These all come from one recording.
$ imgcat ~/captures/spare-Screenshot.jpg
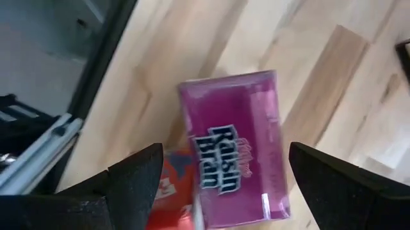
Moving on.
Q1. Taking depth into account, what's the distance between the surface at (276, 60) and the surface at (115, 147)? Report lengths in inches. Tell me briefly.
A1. approx 7.5 inches

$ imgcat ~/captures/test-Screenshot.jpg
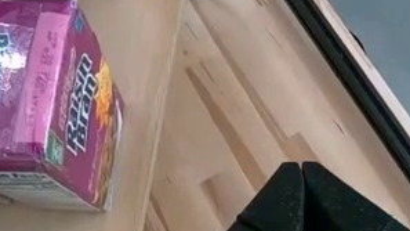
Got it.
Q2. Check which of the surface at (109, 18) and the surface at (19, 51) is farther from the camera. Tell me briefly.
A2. My answer is the surface at (109, 18).

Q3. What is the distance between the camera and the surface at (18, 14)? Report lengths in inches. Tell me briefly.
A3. Its depth is about 7.5 inches.

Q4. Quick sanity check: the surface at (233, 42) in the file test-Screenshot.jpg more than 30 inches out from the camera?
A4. No.

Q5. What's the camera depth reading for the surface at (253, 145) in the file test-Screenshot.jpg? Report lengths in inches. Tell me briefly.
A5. I'd say 17.7 inches.

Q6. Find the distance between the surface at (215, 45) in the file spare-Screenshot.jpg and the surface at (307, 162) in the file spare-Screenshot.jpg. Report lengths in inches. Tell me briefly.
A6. Around 6.0 inches, point to point.

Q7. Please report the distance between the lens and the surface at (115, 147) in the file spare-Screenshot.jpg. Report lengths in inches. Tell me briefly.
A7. It's 8.7 inches away.

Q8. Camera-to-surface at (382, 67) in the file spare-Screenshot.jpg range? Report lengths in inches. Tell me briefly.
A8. 8.2 inches.

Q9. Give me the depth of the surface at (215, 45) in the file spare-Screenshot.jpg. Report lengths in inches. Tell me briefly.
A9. I'd say 8.2 inches.

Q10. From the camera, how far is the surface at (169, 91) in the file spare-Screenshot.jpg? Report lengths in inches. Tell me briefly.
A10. It's roughly 8.4 inches from the lens.

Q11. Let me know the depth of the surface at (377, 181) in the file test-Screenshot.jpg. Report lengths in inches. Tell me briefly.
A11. Estimated at 17.2 inches.

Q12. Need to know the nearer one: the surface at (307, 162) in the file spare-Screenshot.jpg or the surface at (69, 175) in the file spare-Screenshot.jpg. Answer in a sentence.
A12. The surface at (307, 162) in the file spare-Screenshot.jpg is in front.

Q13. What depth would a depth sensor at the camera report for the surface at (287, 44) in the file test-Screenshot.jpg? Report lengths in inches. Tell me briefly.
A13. About 19.1 inches.

